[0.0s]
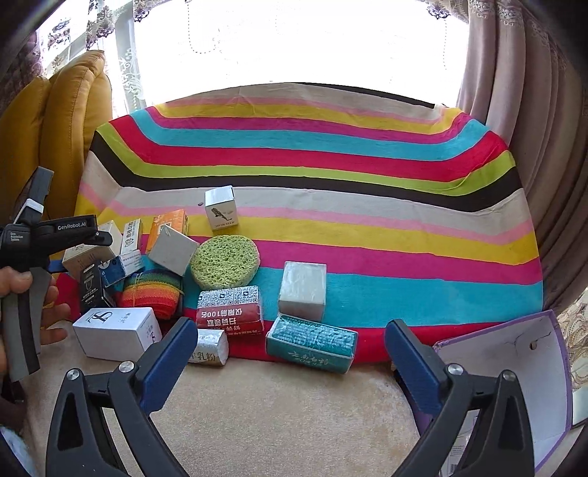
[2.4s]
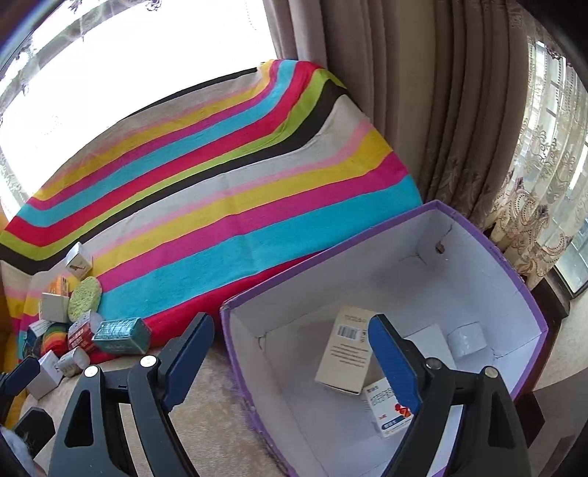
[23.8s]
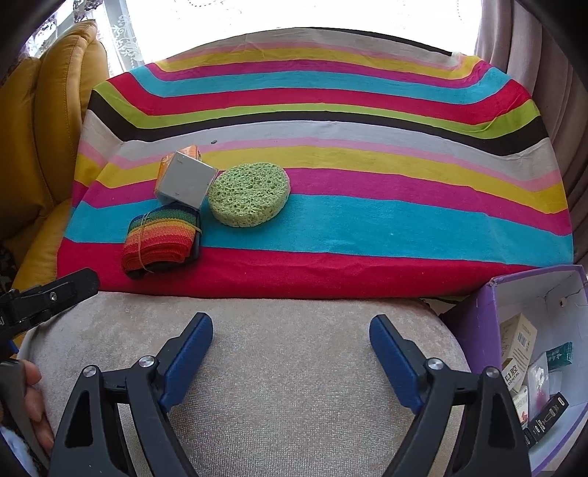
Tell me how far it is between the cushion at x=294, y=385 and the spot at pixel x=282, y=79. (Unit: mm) 522
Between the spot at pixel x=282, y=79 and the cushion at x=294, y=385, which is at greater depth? spot at pixel x=282, y=79
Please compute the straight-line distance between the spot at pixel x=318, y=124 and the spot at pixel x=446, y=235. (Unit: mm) 233
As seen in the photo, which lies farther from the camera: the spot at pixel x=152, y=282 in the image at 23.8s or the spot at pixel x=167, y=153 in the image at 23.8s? spot at pixel x=167, y=153 in the image at 23.8s
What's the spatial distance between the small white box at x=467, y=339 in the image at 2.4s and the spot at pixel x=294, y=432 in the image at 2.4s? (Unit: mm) 241
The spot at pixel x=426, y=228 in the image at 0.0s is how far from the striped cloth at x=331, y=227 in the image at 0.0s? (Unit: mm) 154
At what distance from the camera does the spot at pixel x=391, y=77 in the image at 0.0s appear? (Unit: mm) 445
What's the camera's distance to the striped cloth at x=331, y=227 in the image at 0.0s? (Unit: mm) 300
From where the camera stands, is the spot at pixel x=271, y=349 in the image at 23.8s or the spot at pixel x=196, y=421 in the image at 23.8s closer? spot at pixel x=196, y=421 in the image at 23.8s
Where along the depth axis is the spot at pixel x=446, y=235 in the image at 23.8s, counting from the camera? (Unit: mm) 174
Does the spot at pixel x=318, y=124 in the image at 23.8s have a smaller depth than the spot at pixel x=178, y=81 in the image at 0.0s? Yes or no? yes
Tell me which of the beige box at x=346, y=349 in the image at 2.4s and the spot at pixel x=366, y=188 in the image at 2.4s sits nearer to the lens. beige box at x=346, y=349 in the image at 2.4s
